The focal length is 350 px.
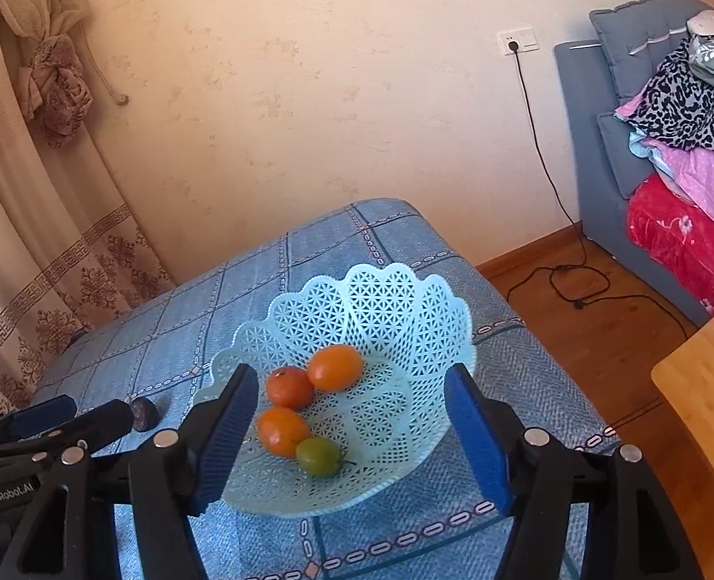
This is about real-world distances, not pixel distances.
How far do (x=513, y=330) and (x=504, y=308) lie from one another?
32mm

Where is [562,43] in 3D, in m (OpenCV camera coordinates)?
(0.828, -0.968, 0.918)

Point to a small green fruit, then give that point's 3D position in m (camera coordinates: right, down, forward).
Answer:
[319, 456], at (-0.024, 0.107, 0.201)

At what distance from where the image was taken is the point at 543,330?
110.7 cm

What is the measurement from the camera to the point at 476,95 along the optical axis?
1.036 metres

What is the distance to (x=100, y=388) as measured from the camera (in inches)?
15.98

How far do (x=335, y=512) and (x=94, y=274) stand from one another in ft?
3.042

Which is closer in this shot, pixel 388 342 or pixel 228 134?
pixel 388 342

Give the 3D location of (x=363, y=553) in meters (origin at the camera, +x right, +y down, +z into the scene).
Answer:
(0.005, 0.154, 0.158)

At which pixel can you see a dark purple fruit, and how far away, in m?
[145, 413], 0.314 m

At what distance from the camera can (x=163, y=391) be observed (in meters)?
0.363

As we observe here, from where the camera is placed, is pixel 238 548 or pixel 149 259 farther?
pixel 149 259

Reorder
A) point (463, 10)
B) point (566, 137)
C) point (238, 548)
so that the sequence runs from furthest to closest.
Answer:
point (566, 137) > point (463, 10) > point (238, 548)

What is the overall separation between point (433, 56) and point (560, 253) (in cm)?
100.4

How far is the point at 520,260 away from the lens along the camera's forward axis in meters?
1.406

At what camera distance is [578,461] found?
70 millimetres

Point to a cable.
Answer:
(576, 286)

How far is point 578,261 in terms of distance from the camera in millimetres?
1282

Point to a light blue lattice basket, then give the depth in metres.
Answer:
[397,308], 0.286 metres

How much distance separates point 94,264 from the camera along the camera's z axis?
0.747 meters

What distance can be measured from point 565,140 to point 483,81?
0.458 metres
